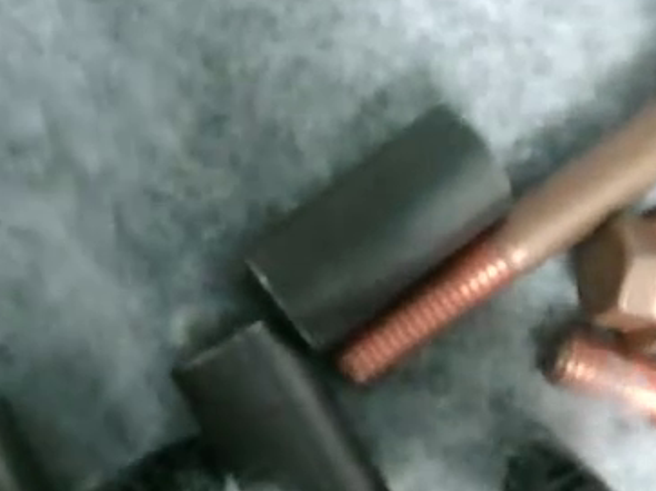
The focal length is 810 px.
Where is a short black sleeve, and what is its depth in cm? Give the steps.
Position in the image: (289, 441)
Endpoints: (239, 482), (339, 417)
Span in the image = sqrt((339 - 239)^2 + (482 - 417)^2) = 119 px
Real span: about 1.7 cm
Depth = focal length * real span / span in the image = 810 * 1.7 / 119 = 11.6 cm
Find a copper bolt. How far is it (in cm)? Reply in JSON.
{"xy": [624, 160], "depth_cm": 12.0}
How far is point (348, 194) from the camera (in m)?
0.116
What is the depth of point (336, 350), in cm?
12.4
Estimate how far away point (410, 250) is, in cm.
11.6
